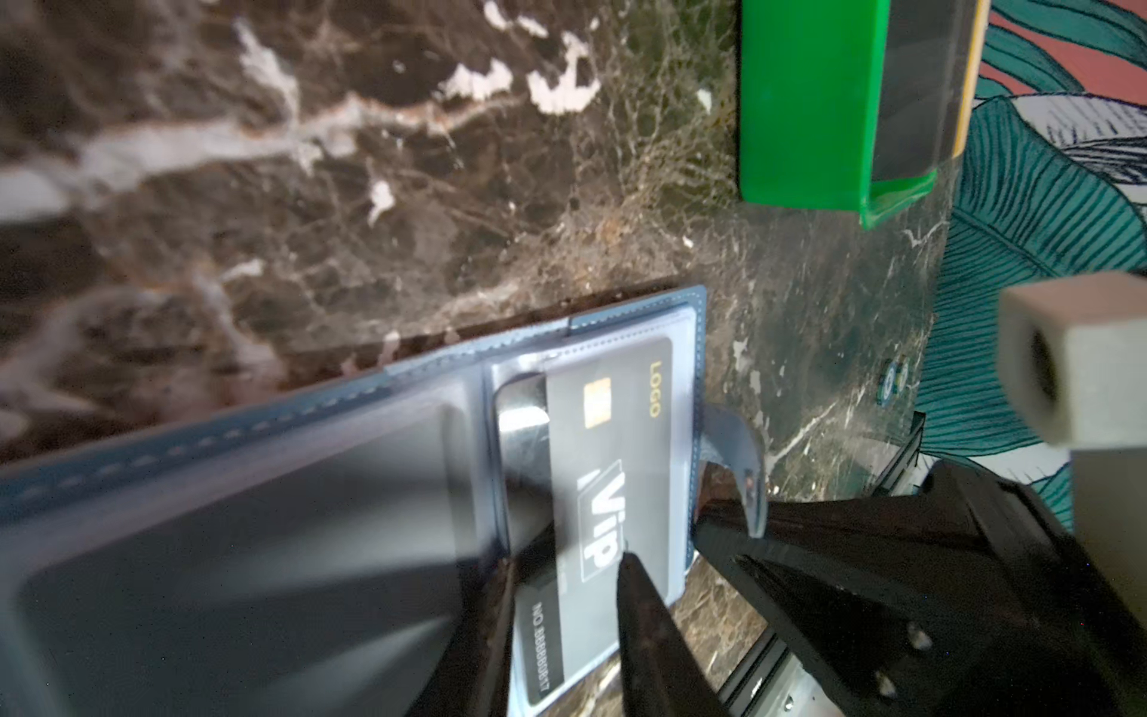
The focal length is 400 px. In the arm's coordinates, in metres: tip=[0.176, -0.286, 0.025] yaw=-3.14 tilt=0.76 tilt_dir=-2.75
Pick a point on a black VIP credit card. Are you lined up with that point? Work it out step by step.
Black VIP credit card: at (628, 435)
Going straight down, the gripper lands at: (542, 565)
Gap right in the image ≈ 0.028 m
Gap up in the image ≈ 0.025 m
Image right, in the arm's axes = (cos(yaw), sin(yaw)) = (cos(-3.14), sin(-3.14)) = (-1.000, -0.002)
Image up, in the arm's axes = (-sin(yaw), cos(yaw)) = (0.002, -1.000)
Move = gap right × image right + gap up × image up = 0.028 × (-1.000, -0.002) + 0.025 × (0.002, -1.000) = (-0.028, -0.025) m
Goal = tip + move = (0.176, -0.286) + (-0.028, -0.025) = (0.148, -0.311) m
Length of the move = √((-0.028)² + (-0.025)²) = 0.038 m
Lined up (within 0.02 m)? 0.038 ≥ 0.02, so no
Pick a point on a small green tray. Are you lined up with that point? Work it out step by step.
Small green tray: at (806, 110)
Going straight down, the gripper lands at: (542, 565)
Gap right in the image ≈ 0.083 m
Gap up in the image ≈ 0.108 m
Image right, in the arm's axes = (cos(yaw), sin(yaw)) = (cos(-3.14), sin(-3.14)) = (-1.000, -0.002)
Image up, in the arm's axes = (-sin(yaw), cos(yaw)) = (0.002, -1.000)
Move = gap right × image right + gap up × image up = 0.083 × (-1.000, -0.002) + 0.108 × (0.002, -1.000) = (-0.083, -0.108) m
Goal = tip + move = (0.176, -0.286) + (-0.083, -0.108) = (0.093, -0.394) m
Length of the move = √((-0.083)² + (-0.108)²) = 0.136 m
Lined up (within 0.02 m)? 0.136 ≥ 0.02, so no
